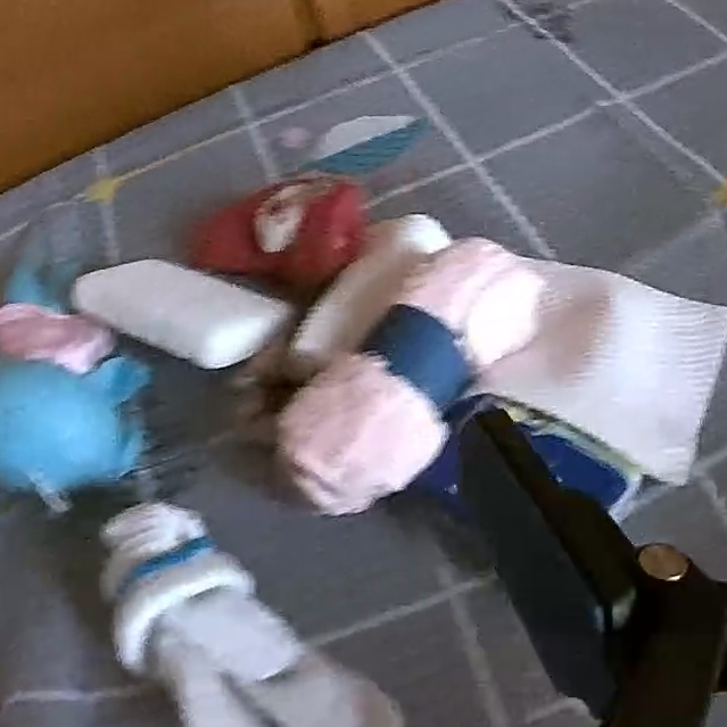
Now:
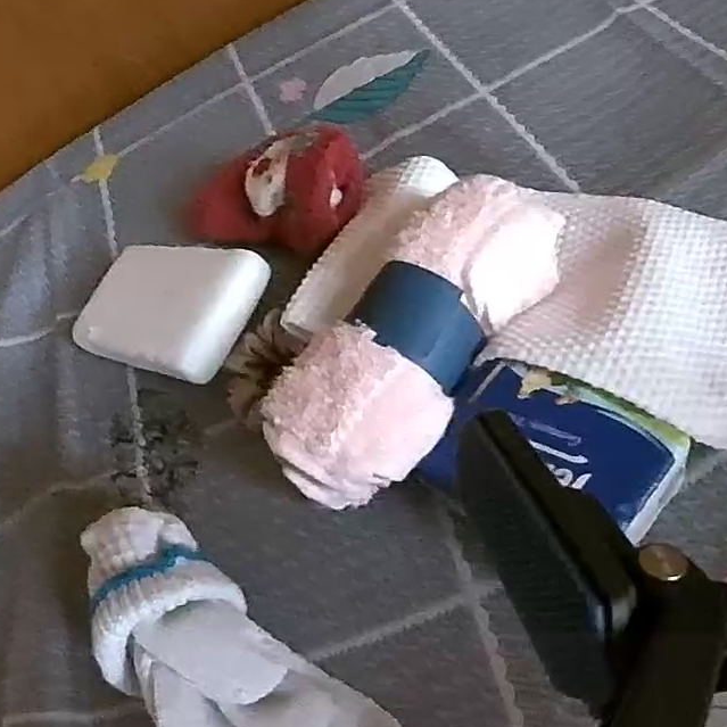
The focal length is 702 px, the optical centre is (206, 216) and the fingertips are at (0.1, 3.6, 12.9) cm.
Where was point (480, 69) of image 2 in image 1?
[471, 141]
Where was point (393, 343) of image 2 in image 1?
[401, 373]
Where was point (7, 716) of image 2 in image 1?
[9, 694]
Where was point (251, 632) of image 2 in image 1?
[265, 616]
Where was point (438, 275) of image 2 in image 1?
[438, 320]
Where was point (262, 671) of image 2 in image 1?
[273, 652]
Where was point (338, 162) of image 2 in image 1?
[346, 211]
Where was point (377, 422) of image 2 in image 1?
[384, 439]
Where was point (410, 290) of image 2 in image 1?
[414, 330]
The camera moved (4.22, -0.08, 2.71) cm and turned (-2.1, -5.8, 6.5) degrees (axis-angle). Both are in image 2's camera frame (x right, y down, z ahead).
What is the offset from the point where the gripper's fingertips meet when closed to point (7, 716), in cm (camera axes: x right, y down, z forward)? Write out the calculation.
In image 1: (9, 694)
Lens distortion: too large to triangulate
Depth by eye ≈ 21.5 cm
Right of the camera ≈ -7.8 cm
Down from the camera ≈ 19.6 cm
Offset = (right, down, depth) - fingertips = (-7.8, 19.6, 21.5) - (0.1, 3.6, 12.9) = (-7.9, 16.0, 8.6) cm
Would closing now pinch that exact spot? no
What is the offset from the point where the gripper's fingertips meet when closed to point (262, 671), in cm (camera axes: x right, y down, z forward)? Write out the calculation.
In image 1: (273, 652)
Lens distortion: too large to triangulate
Depth by eye ≈ 17.0 cm
Right of the camera ≈ 1.6 cm
Down from the camera ≈ 13.1 cm
Offset = (right, down, depth) - fingertips = (1.6, 13.1, 17.0) - (0.1, 3.6, 12.9) = (1.5, 9.5, 4.1) cm
Would closing now pinch that exact spot? no
